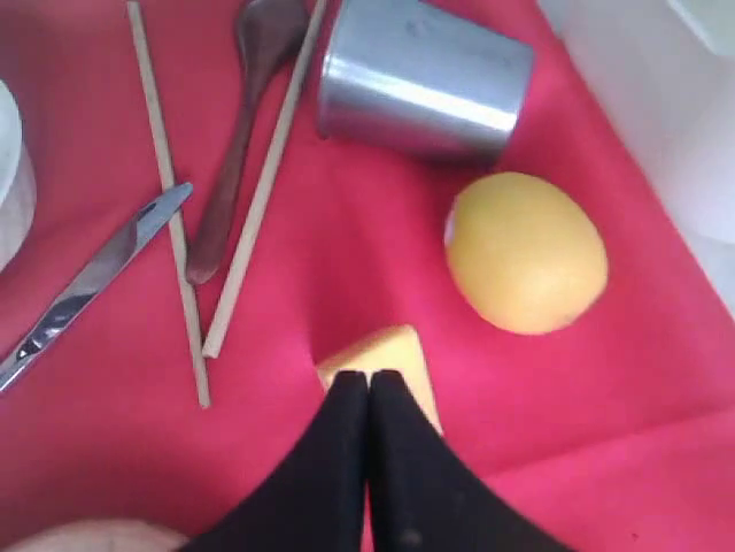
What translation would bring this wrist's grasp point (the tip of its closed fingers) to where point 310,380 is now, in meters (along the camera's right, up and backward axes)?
(-0.025, -0.020, -0.118)

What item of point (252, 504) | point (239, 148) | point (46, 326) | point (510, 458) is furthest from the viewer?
point (239, 148)

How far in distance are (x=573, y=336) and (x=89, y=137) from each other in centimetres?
25.4

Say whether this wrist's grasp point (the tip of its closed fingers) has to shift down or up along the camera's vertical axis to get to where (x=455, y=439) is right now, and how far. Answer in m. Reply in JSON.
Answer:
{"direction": "down", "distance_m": 0.040}

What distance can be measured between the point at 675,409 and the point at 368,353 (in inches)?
5.05

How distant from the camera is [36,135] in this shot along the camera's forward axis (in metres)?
0.296

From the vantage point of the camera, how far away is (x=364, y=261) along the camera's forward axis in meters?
0.259

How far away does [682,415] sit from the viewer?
0.220 meters

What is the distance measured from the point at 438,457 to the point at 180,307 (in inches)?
7.71

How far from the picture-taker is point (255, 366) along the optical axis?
24.2cm

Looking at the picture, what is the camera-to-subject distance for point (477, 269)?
0.705ft

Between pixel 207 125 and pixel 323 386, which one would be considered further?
pixel 207 125

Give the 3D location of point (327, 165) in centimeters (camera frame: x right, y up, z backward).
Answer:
(-1.8, 4.4, -28.0)

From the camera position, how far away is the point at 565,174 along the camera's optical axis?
0.868 feet

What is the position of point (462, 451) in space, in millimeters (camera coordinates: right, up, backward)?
(38, -78, -223)

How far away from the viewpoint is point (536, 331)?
22.0 cm

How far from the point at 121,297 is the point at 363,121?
5.32 inches

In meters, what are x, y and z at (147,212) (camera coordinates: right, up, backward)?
(-0.104, 0.020, -0.272)

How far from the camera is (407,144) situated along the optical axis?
253 mm

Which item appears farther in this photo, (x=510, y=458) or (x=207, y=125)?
(x=207, y=125)

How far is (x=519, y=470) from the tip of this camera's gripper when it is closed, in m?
0.124

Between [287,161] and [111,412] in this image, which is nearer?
[111,412]

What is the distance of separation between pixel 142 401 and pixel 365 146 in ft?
0.507

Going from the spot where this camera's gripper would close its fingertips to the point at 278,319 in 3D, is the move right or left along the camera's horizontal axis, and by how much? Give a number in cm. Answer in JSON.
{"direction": "left", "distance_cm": 4.0}

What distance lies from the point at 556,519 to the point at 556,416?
0.120 feet

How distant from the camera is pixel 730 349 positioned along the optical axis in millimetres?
227

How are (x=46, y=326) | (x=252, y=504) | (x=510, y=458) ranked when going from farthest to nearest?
(x=46, y=326) > (x=510, y=458) > (x=252, y=504)
